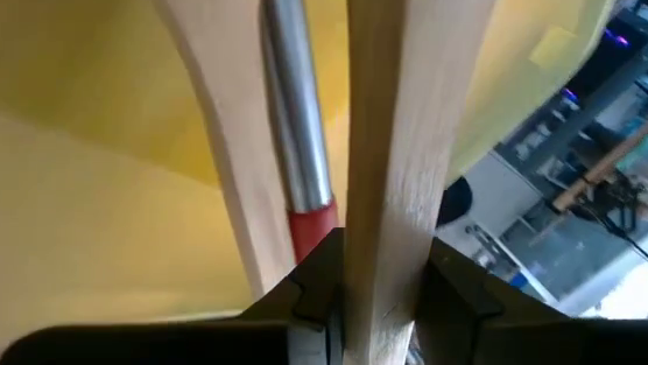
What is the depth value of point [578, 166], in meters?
2.415
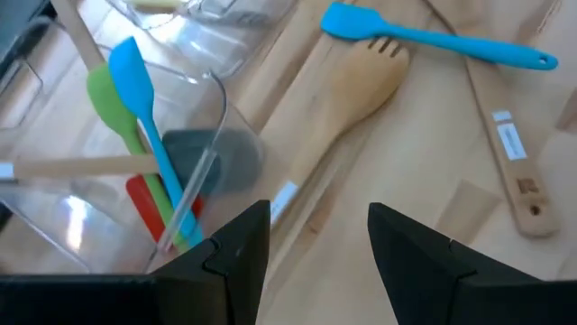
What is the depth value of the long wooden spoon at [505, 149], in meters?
0.227
